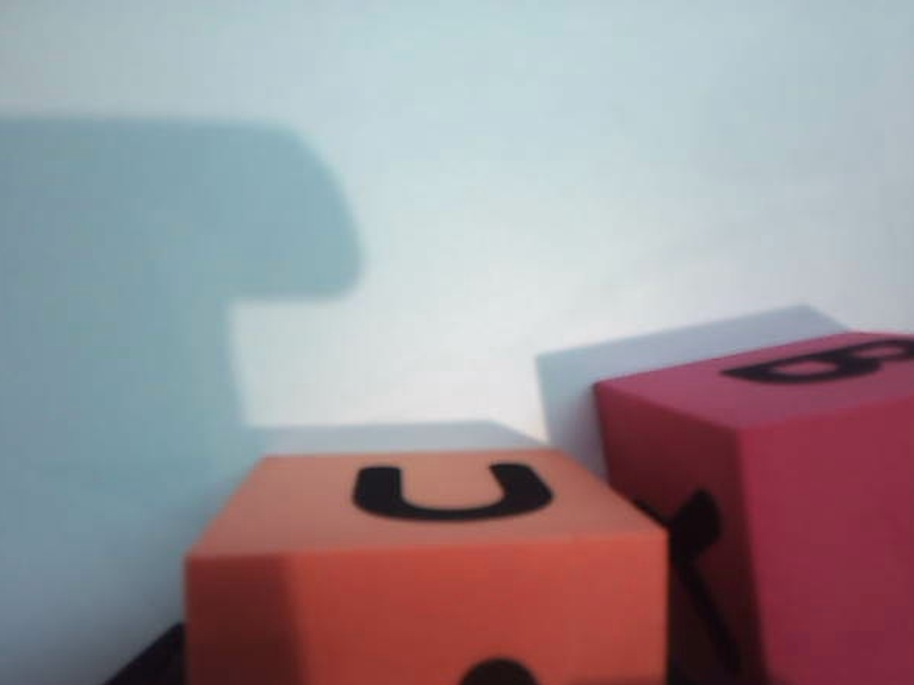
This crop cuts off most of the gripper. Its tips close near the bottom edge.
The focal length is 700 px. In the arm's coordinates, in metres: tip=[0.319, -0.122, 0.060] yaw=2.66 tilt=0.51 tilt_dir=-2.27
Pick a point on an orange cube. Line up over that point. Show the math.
Orange cube: pixel (393, 596)
Where the gripper would land: (408, 654)
Error right in the image: about -0.002 m
Error up in the image: about 0.015 m
Image right, in the arm's axes = (cos(yaw), sin(yaw)) = (cos(2.66), sin(2.66)) = (-0.886, 0.463)
Image up, in the arm's axes = (-sin(yaw), cos(yaw)) = (-0.463, -0.886)
Move = error right * image right + error up * image up = -0.002 * (-0.886, 0.463) + 0.015 * (-0.463, -0.886) = (-0.005, -0.014) m
New position = tip + move = (0.319, -0.122) + (-0.005, -0.014) = (0.314, -0.136) m
Distance to move = sqrt((-0.005)^2 + (-0.014)^2) = 0.015 m
Lined up already (within 0.02 m)? 0.015 < 0.02, so yes
